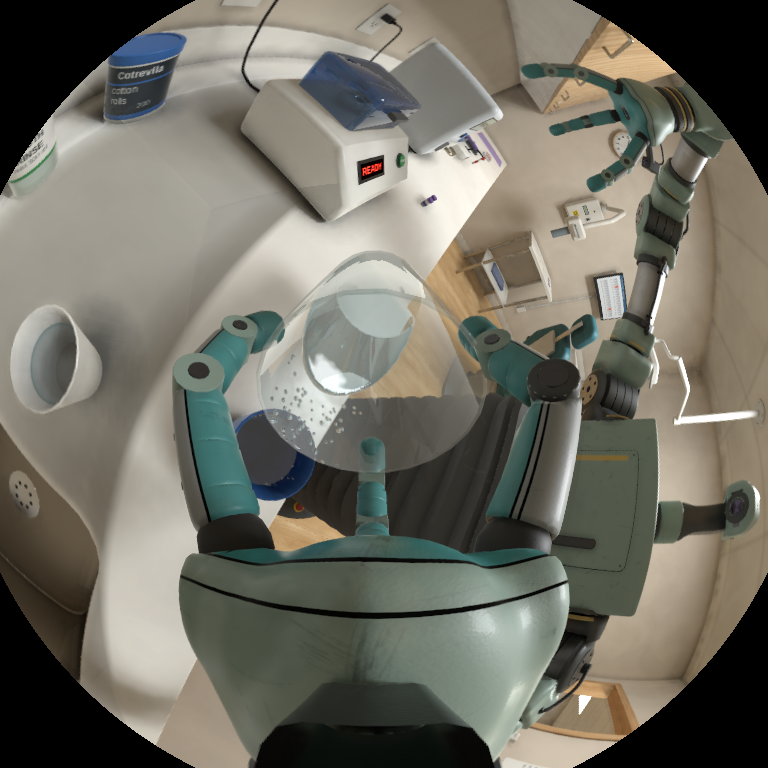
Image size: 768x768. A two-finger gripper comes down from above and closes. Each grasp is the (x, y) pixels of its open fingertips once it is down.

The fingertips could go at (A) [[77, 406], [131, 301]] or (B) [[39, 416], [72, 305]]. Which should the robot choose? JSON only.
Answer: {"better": "B", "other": "finger_hits_object"}

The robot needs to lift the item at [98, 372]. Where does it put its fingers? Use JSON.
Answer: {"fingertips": [[63, 424], [87, 313]]}

